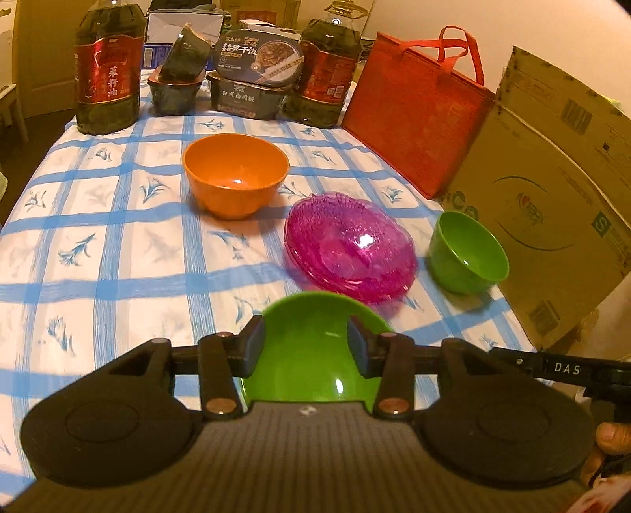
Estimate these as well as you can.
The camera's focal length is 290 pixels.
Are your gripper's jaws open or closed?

Open

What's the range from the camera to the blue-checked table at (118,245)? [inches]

About 12.7 in

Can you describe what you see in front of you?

A table covered with a blue and white checked cloth holds several colorful bowls and a purplish-pink dish, with a black gripper in the foreground. Toward the back are two large bottles with red labels, some dark packaged containers and a red bag. A big cardboard box leans at the right side.

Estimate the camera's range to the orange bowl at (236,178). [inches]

About 17.6 in

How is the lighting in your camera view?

Bright indoor lighting

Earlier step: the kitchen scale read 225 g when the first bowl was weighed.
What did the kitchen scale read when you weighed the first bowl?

The scale read 225 g.

